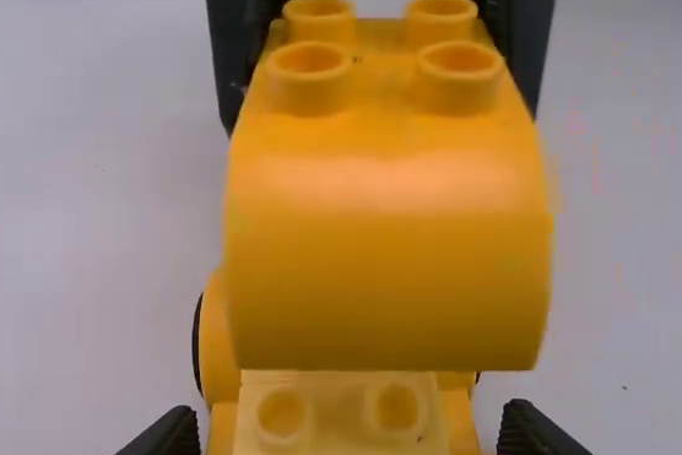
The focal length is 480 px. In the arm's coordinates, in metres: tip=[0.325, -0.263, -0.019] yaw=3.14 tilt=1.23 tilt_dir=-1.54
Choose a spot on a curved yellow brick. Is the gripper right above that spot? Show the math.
Curved yellow brick: pixel (380, 240)
Going straight down, the gripper lands at: (350, 431)
Error right in the picture ≈ 0.008 m
Error up in the picture ≈ -0.007 m, ignoring height (the point only appears above the landing spot because of the viewpoint)
Picture right, in the arm's axes = (cos(yaw), sin(yaw)) = (cos(3.14), sin(3.14)) = (-1.000, 0.002)
Picture up, in the arm's axes = (-sin(yaw), cos(yaw)) = (-0.002, -1.000)
Move = error right × picture right + error up × picture up = 0.008 × (-1.000, 0.002) + (-0.007) × (-0.002, -1.000) = (-0.008, 0.007) m
Target = tip + move = (0.325, -0.263) + (-0.008, 0.007) = (0.317, -0.256) m
Length of the move = √((-0.008)² + 0.007²) = 0.011 m
Lined up (within 0.02 m)? 0.011 < 0.02, so yes
